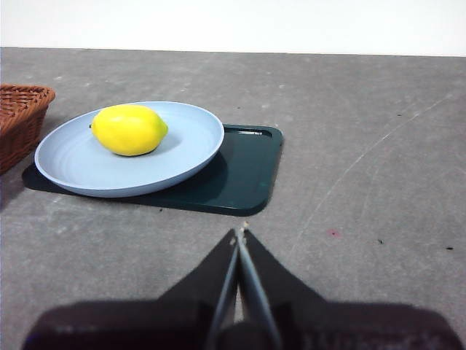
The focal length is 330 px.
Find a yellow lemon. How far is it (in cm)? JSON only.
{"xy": [129, 130], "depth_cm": 34.2}
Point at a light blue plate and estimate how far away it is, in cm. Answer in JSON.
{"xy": [197, 142], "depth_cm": 38.6}
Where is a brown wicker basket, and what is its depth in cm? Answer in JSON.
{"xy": [18, 120], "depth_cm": 34.4}
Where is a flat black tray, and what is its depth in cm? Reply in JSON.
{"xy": [244, 176], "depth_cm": 34.3}
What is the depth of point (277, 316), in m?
0.069
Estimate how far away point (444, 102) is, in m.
0.476
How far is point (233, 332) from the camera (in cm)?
9.9
